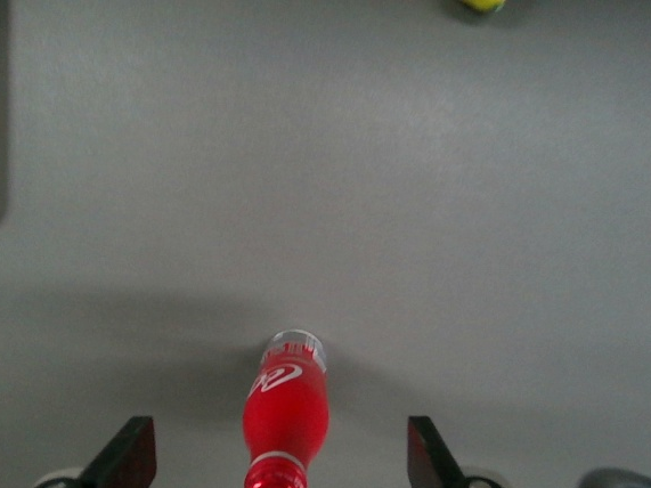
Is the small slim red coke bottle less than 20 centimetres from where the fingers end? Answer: Yes.
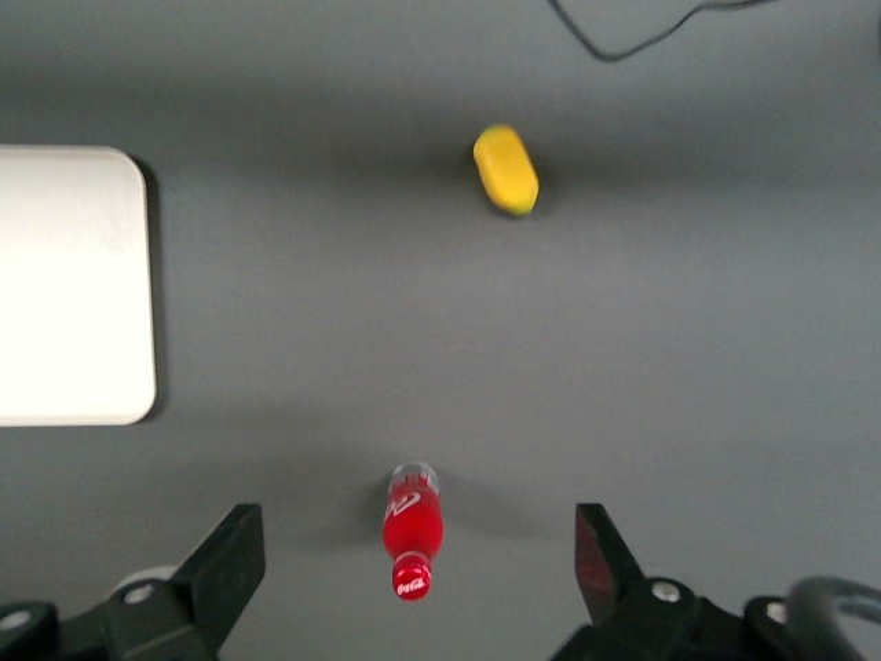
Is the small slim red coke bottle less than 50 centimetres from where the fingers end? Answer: Yes.
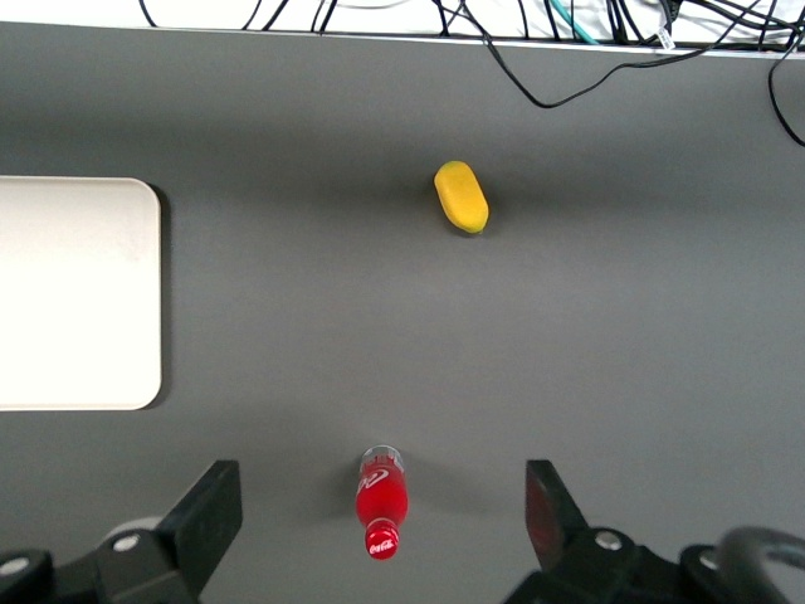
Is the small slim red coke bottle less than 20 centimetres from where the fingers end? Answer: No.
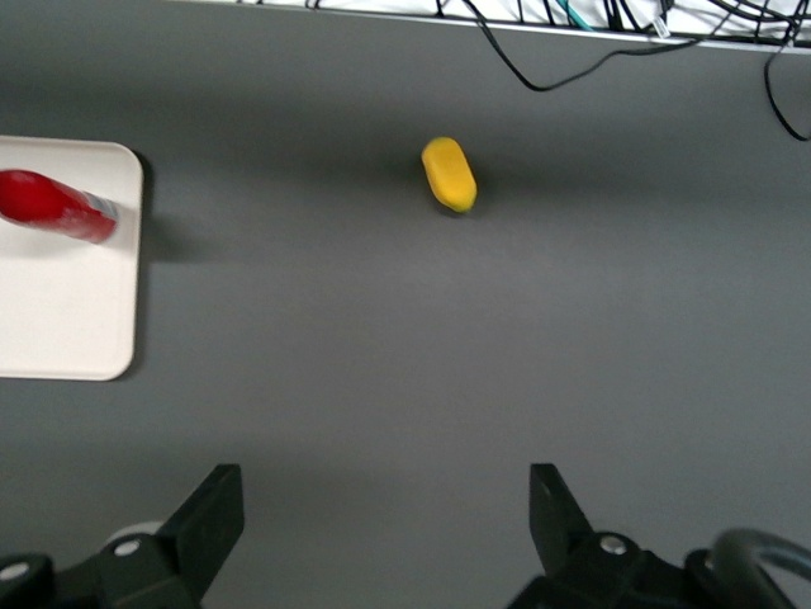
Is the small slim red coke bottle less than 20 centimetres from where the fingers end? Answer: No.
